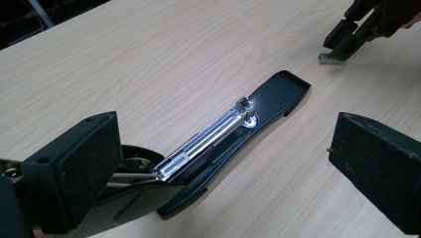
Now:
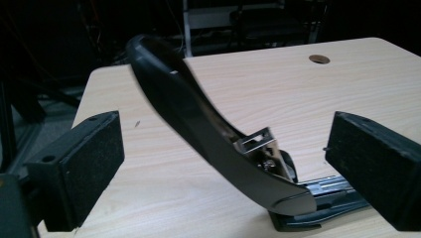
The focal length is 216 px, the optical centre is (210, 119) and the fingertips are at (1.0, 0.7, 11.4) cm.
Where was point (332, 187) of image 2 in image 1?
[197, 149]
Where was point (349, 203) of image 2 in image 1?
[227, 150]
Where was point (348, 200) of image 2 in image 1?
[224, 149]
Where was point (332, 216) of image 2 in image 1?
[214, 172]
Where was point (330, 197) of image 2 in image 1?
[202, 158]
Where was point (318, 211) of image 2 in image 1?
[198, 176]
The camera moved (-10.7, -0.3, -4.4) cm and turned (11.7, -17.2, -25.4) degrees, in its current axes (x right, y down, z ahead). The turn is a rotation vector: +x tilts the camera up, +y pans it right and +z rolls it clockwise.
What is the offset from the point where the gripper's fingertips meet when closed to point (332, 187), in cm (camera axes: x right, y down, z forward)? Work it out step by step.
In image 1: (197, 149)
Lens distortion: small
Without the rotation = (197, 149) rotated by (-11.7, 17.2, 25.4) degrees = (239, 201)
Parallax in x = 239 - 332 = -93 px
Pixels from centre = 239 - 210 = 29 px
Depth = (focal length * move right - pixels from centre * move ahead) / parallax = (216 * (-10.7) - 29 * (-4.4)) / (-93) = (-2311.2 - (-127.6)) / (-93) = -2183.6 / (-93) = 23.5 cm
Right of the camera ~ 13.4 cm
Down from the camera ~ 7.5 cm
From the fingertips = (right, down, depth) - fingertips = (13.4, 7.5, 23.5) - (1.0, 0.7, 11.4) = (12.4, 6.8, 12.1) cm
Would the fingertips close on that exact spot? no
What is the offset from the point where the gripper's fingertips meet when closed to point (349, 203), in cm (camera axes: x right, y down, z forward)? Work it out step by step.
In image 1: (227, 150)
Lens distortion: small
Without the rotation = (227, 150) rotated by (-11.7, 17.2, 25.4) degrees = (269, 220)
Parallax in x = 269 - 349 = -80 px
Pixels from centre = 269 - 210 = 59 px
Depth = (focal length * move right - pixels from centre * move ahead) / parallax = (216 * (-10.7) - 59 * (-4.4)) / (-80) = (-2311.2 - (-259.6)) / (-80) = -2051.6 / (-80) = 25.6 cm
Right of the camera ~ 16.6 cm
Down from the camera ~ 10.2 cm
From the fingertips = (right, down, depth) - fingertips = (16.6, 10.2, 25.6) - (1.0, 0.7, 11.4) = (15.6, 9.5, 14.2) cm
Would the fingertips close on that exact spot? no
